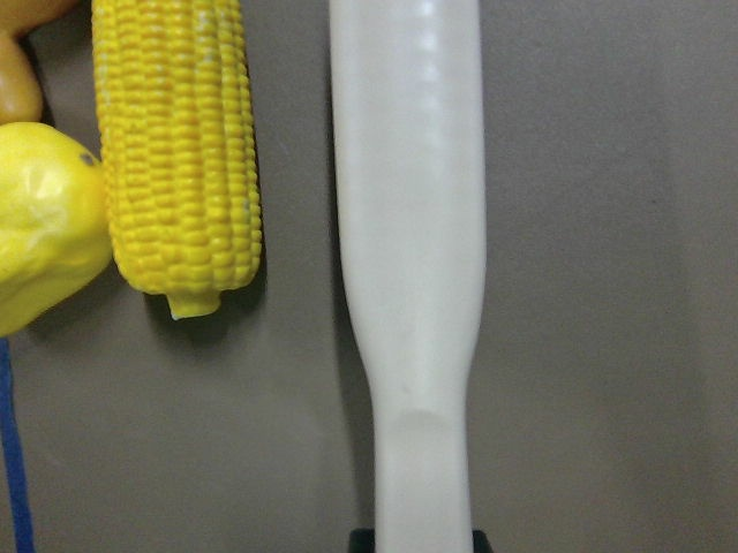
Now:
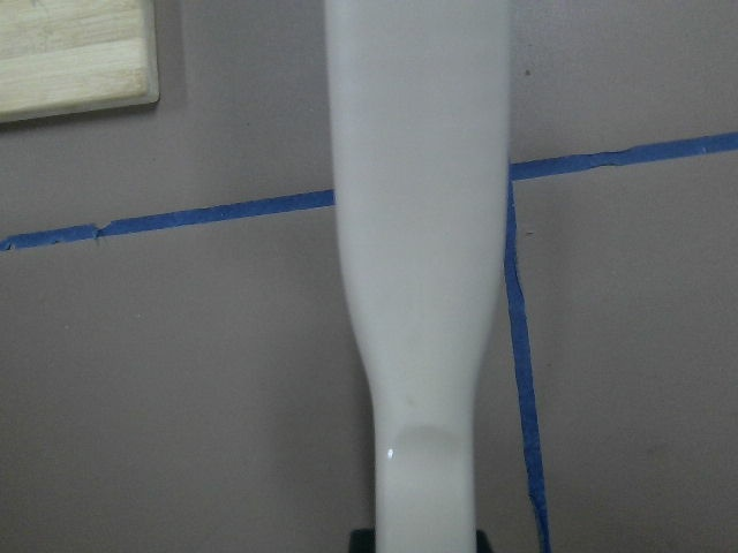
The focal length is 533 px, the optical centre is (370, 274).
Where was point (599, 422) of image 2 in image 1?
out of view
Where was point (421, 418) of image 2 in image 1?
moved
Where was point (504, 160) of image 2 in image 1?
moved
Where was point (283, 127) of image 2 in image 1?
out of view
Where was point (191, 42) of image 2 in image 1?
out of view
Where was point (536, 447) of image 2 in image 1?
out of view
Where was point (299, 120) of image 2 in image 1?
out of view
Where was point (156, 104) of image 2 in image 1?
out of view
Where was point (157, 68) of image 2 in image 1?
out of view
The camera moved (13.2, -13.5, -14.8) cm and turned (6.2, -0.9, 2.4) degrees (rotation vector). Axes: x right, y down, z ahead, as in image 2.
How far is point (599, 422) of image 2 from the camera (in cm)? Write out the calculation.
Same point in image 1: out of view, so can't triangulate
Estimated depth ≈ 31.6 cm
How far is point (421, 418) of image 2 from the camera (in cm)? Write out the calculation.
Same point in image 1: it moved, so can't triangulate
Estimated depth ≈ 12.2 cm
